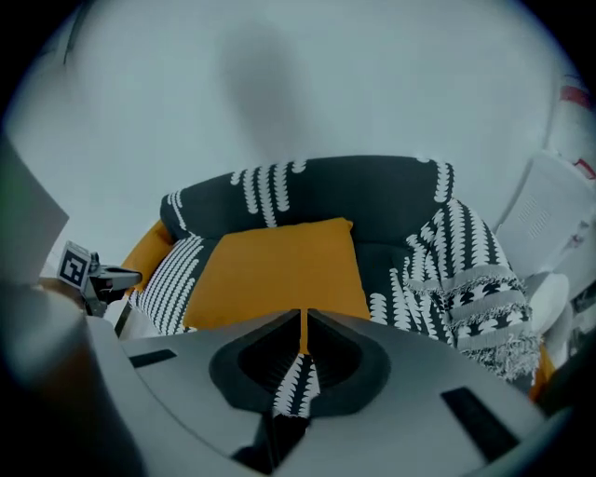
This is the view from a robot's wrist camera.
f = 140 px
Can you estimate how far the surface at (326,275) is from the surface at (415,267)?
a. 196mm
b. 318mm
b. 318mm
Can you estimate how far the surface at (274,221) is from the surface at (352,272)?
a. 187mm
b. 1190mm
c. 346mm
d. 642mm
c. 346mm
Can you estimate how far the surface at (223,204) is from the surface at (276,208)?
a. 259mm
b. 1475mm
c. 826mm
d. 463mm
a. 259mm
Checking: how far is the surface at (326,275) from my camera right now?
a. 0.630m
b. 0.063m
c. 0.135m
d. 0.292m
d. 0.292m
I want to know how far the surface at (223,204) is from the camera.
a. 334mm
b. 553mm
b. 553mm
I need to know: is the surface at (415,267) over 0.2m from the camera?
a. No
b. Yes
b. Yes
